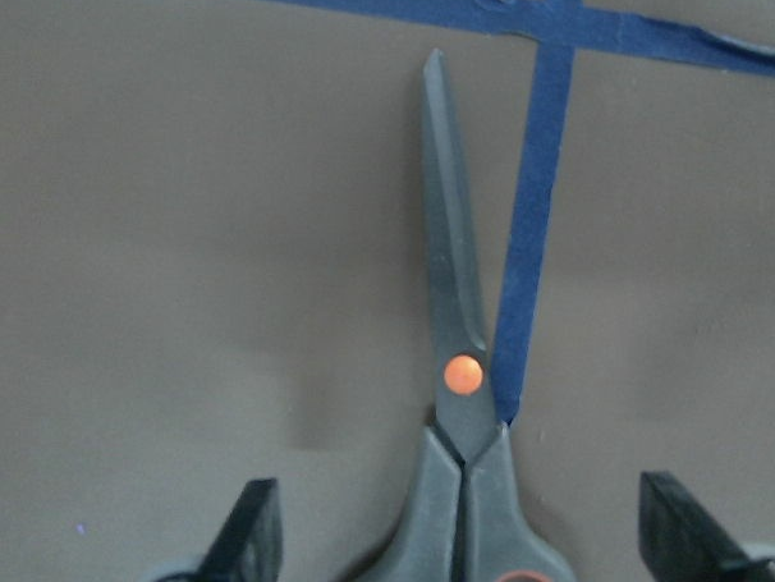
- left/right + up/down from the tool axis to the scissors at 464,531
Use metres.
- Right: 0.002 m, down: 0.011 m
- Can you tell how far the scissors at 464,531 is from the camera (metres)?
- Roughly 0.161 m
